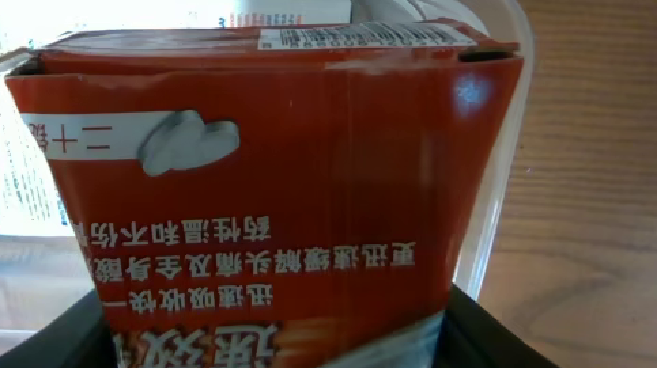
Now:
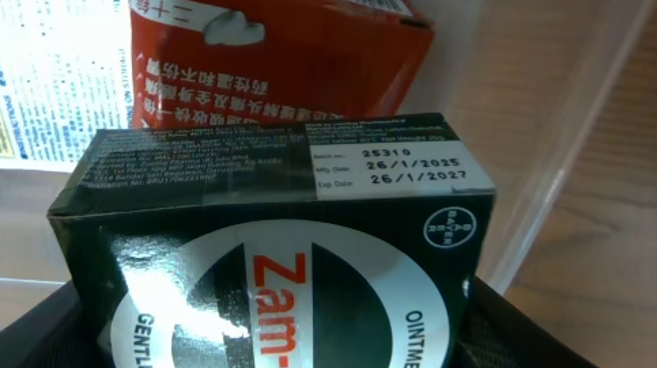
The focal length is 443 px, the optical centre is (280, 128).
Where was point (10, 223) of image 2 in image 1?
[49, 288]
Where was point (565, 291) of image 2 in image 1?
[579, 341]
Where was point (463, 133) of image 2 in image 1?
hidden
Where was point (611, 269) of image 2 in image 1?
[621, 316]
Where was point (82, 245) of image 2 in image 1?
on the gripper
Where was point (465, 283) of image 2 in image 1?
on the gripper
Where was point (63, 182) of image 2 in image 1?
hidden
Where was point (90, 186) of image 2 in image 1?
on the gripper
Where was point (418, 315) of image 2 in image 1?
hidden
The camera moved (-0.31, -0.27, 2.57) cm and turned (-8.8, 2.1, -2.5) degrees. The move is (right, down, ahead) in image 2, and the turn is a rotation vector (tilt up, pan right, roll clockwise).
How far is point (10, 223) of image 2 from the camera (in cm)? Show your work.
In image 1: (49, 288)
Lens distortion: small
Corrected for the turn = (49, 288) rotated by (8.8, -2.1, 2.5) degrees = (33, 207)
Shift in x = 33 - 10 = 23 px
Pixels from centre = 33 - 280 = -247 px
Depth = (focal length · move right - pixels from centre · move ahead) / shift = (443 · (-0.31) - (-247) · 2.57) / 23 = (-137.33 - (-634.79)) / 23 = 497.46 / 23 = 21.6 cm
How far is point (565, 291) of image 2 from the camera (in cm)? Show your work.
In image 1: (579, 341)
Lens distortion: small
Corrected for the turn = (579, 341) rotated by (8.8, -2.1, 2.5) degrees = (532, 270)
Shift in x = 532 - 565 = -33 px
Pixels from centre = 532 - 280 = 252 px
Depth = (focal length · move right - pixels from centre · move ahead) / shift = (443 · (-0.31) - 252 · 2.57) / (-33) = (-137.33 - 647.64) / (-33) = -784.97 / (-33) = 23.8 cm
